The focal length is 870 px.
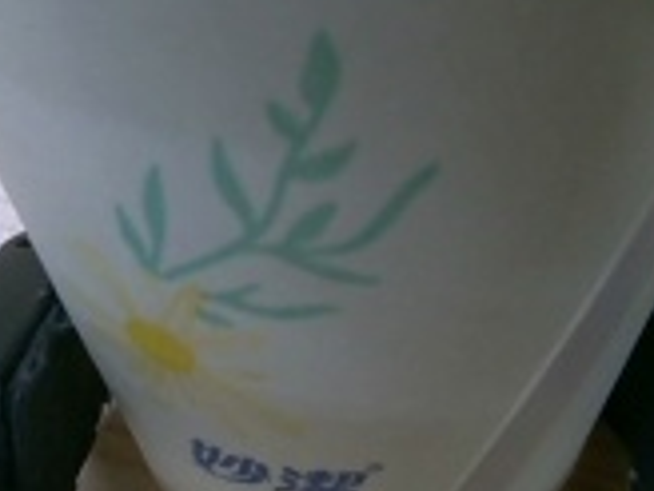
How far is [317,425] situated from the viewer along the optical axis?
0.212ft

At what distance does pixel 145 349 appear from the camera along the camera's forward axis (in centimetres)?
6.3

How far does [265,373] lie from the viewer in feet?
0.20

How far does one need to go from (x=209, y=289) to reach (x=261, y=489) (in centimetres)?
2.5

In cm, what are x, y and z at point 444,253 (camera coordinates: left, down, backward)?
(-0.7, 0.0, -5.2)

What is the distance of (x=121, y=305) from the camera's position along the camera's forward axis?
6.0 centimetres

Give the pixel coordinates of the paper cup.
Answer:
[348,109]

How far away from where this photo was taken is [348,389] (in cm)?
6.1

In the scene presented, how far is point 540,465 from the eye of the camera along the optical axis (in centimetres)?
7.6

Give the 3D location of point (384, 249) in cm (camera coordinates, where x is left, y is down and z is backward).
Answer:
(-0.3, 0.0, -5.1)

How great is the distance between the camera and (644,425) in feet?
0.28

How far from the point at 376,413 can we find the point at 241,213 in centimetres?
2.2

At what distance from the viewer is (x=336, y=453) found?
67 millimetres

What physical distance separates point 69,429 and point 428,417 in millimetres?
35

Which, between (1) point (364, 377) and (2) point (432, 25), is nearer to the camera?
(2) point (432, 25)
